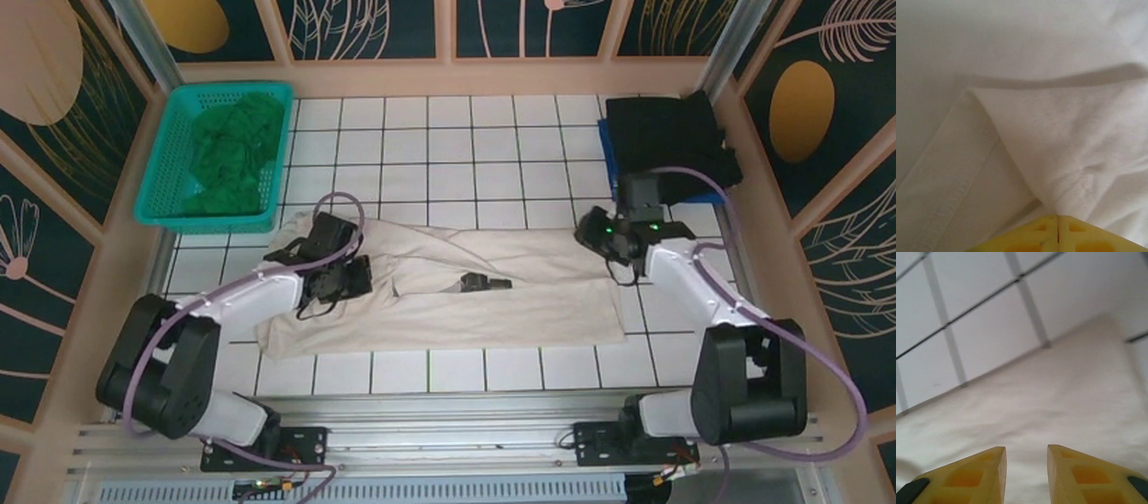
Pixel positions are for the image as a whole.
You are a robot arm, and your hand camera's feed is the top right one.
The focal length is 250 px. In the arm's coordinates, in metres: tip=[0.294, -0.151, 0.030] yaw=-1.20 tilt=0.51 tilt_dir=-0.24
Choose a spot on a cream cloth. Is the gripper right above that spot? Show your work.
Cream cloth: pixel (1072, 135)
Spot straight below the gripper: (1044, 213)
Offset right in the picture ≈ 0.013 m
Offset up in the picture ≈ 0.034 m
Picture right, in the arm's axes = (cos(yaw), sin(yaw)) = (cos(-1.20), sin(-1.20)) = (0.362, -0.932)
Picture up, in the arm's axes = (-sin(yaw), cos(yaw)) = (0.932, 0.362)
Move = offset right × picture right + offset up × picture up = 0.013 × (0.362, -0.932) + 0.034 × (0.932, 0.362) = (0.036, 0.000) m
Goal = tip + move = (0.294, -0.151) + (0.036, 0.000) = (0.330, -0.151) m
Length of the move = √(0.036² + 0.000²) = 0.036 m
Lined up (within 0.02 m)? 0.036 ≥ 0.02, so no
